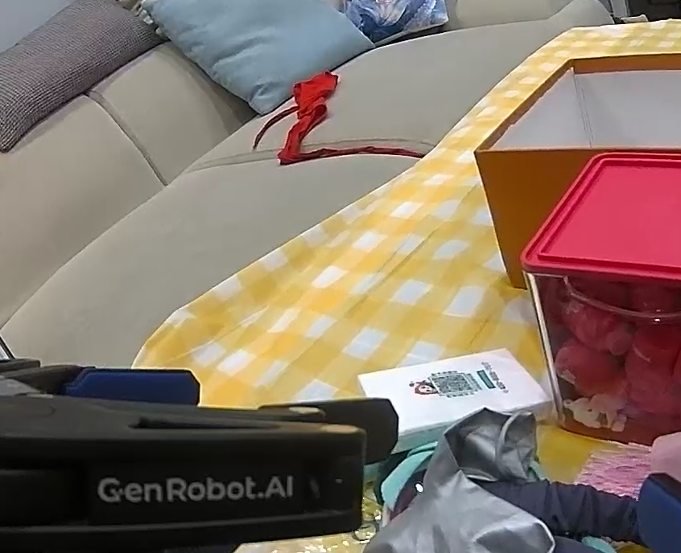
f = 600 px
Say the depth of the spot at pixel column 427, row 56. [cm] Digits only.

117.4

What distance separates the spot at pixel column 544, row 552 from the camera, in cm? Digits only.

21.1

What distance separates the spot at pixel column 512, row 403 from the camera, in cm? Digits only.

30.9

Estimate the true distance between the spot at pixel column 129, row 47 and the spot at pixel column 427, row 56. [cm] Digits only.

65.7

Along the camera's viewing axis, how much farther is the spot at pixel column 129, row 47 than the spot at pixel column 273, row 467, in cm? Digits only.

113.6

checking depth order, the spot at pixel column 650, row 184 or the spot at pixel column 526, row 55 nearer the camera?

spot at pixel column 650, row 184

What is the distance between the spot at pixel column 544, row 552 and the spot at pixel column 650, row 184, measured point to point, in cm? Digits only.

19.2

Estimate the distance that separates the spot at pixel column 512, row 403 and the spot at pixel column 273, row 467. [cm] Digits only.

24.1

